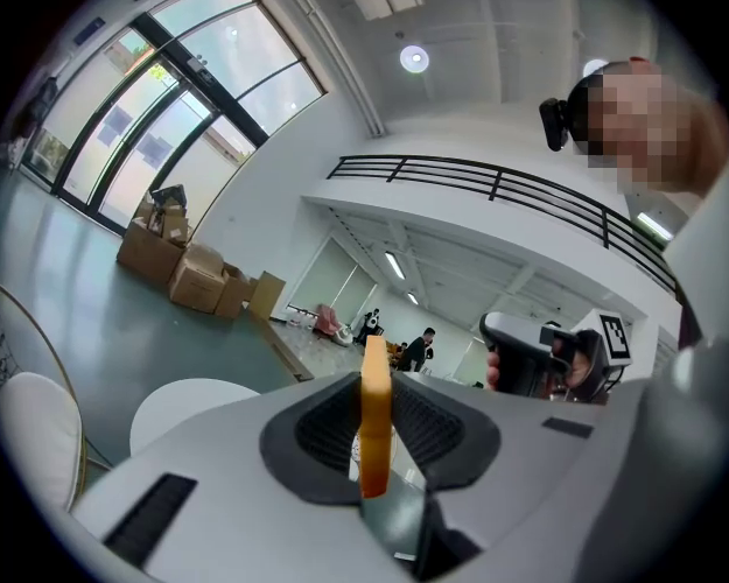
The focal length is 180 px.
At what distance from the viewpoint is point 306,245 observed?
12.403 ft

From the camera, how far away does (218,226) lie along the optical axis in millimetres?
2302

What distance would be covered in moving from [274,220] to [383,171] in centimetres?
216.5

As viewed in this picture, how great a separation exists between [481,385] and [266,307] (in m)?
7.15

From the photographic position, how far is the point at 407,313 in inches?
274.21

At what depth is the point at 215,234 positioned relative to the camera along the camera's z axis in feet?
7.57

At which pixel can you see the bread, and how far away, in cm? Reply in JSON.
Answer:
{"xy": [376, 422], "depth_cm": 12.0}

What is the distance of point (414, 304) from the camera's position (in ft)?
22.86

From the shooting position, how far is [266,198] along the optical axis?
2.69m

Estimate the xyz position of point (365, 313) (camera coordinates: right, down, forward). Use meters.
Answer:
(0.045, 0.864, 6.999)

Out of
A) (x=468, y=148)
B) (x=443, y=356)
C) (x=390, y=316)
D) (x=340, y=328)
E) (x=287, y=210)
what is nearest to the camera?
(x=468, y=148)

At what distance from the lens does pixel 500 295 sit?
2.62 m

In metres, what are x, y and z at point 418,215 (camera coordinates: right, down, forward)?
(0.612, -0.877, 1.870)

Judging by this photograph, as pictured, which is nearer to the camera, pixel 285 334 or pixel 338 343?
pixel 285 334

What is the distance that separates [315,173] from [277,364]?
3493 millimetres

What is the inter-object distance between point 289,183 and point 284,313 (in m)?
2.82

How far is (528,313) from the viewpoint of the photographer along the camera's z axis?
2539mm
